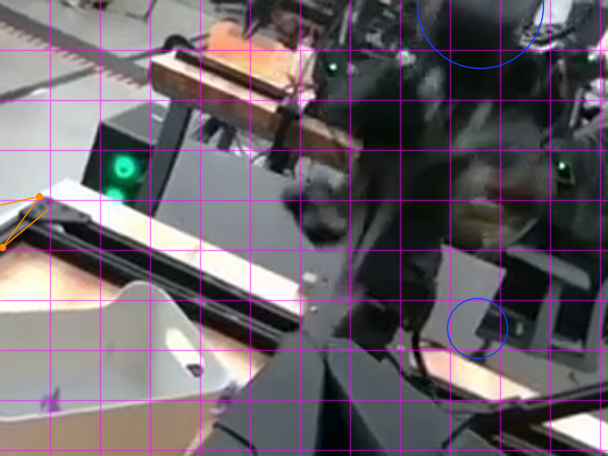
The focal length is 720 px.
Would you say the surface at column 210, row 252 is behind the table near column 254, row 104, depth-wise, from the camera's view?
No

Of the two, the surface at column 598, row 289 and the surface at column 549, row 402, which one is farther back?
The surface at column 598, row 289

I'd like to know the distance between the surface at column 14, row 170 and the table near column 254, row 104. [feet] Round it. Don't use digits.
Five feet

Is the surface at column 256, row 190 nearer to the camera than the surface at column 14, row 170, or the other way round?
The surface at column 256, row 190

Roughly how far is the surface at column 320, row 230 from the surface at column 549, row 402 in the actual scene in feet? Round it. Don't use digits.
One foot

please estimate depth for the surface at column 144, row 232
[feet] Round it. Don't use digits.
Three feet

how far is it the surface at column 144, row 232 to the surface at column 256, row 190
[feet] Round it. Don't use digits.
Three feet

